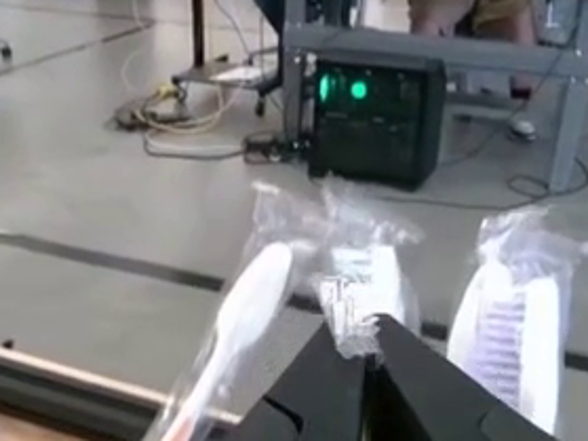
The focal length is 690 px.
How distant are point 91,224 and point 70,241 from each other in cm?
13.6

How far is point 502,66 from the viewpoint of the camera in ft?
8.734

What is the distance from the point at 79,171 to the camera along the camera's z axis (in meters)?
2.864

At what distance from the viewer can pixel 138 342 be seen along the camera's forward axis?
1.842 metres

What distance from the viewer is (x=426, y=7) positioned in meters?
2.827

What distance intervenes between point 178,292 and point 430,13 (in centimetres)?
159.2

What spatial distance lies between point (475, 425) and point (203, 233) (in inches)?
93.56

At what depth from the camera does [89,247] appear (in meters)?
2.300

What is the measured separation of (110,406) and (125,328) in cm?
162.1

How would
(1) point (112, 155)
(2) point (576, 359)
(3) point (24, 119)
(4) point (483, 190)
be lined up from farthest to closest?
(3) point (24, 119) > (1) point (112, 155) > (4) point (483, 190) > (2) point (576, 359)

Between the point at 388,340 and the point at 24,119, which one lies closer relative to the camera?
the point at 388,340

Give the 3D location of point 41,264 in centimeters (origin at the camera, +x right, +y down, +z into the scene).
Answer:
(-80.8, 14.2, 219.0)

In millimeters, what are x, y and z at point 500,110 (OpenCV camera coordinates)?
(949, -503, 3150)

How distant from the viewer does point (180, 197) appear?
266.6 cm

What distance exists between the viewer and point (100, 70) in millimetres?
4196

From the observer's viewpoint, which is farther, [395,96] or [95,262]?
[395,96]

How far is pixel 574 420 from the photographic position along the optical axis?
1.624m
